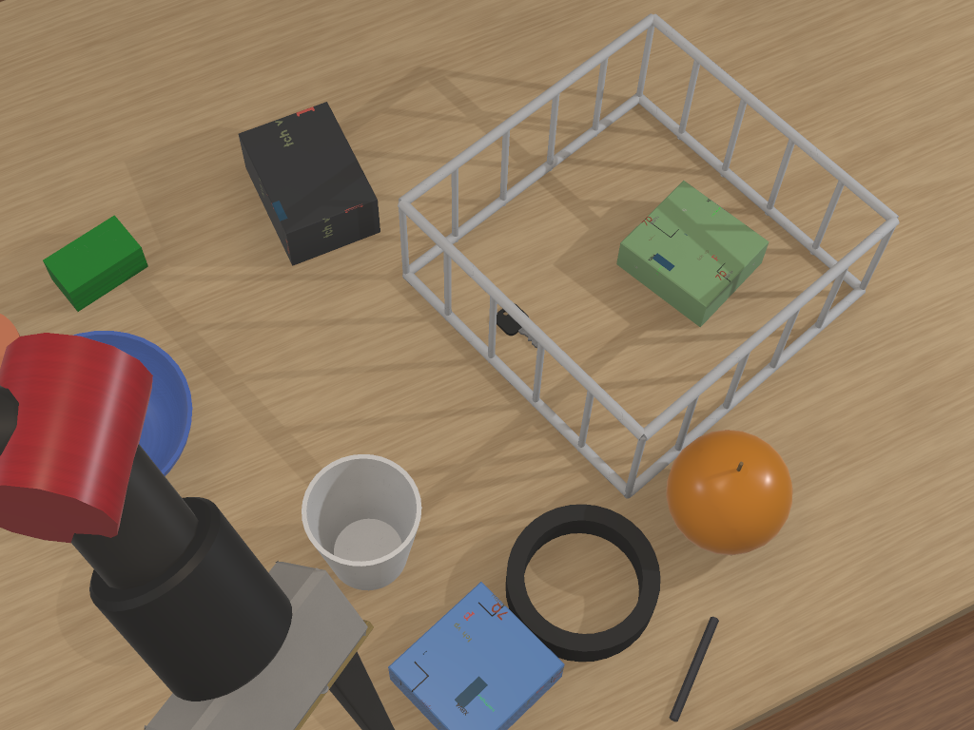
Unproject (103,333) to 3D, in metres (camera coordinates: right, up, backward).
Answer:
(-0.259, 0.022, -1.012)

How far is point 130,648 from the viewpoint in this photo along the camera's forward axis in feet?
3.139

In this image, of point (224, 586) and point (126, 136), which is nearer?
point (224, 586)

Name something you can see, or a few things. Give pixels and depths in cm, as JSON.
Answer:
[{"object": "cup", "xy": [362, 519], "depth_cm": 99.5}, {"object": "box", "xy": [476, 666], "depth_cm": 92.4}]

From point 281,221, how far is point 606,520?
12.16 inches

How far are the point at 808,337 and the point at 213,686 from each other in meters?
0.536

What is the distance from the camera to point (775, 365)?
104.3 cm

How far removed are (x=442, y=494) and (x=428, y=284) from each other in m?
0.163

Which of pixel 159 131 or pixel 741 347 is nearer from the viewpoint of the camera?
pixel 741 347

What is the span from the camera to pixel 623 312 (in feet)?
3.523

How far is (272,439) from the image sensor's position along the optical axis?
1.024 metres

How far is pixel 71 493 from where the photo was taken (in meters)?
0.613

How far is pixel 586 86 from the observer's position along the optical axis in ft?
3.819

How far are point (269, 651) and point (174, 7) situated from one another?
26.16 inches

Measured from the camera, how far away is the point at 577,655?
94.5 cm

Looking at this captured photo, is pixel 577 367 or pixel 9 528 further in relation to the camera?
pixel 577 367

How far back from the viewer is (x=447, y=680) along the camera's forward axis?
0.920 m

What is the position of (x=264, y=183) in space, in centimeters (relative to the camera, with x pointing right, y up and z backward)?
(-15.8, 12.9, -106.4)
